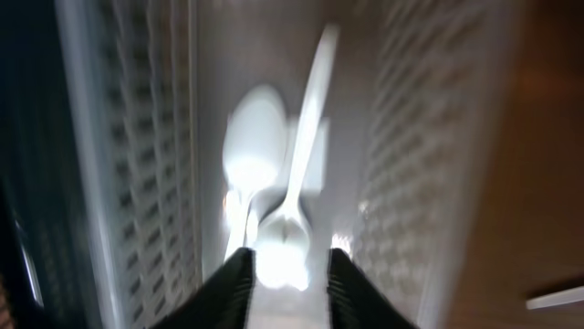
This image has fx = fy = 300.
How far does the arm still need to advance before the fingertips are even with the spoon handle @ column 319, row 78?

about 102 millimeters

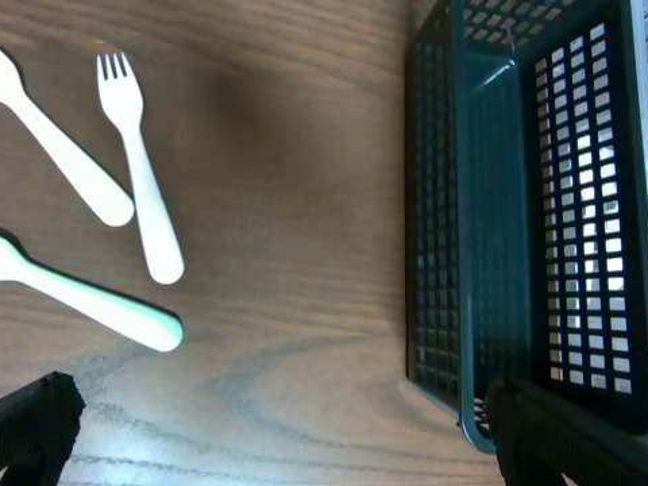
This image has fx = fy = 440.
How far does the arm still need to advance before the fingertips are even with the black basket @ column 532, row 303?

about 203 millimeters

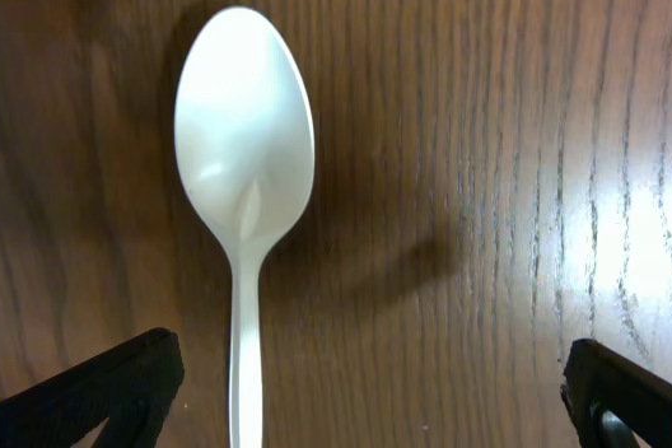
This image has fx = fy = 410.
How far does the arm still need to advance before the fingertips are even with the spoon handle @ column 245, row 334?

about 34 millimeters

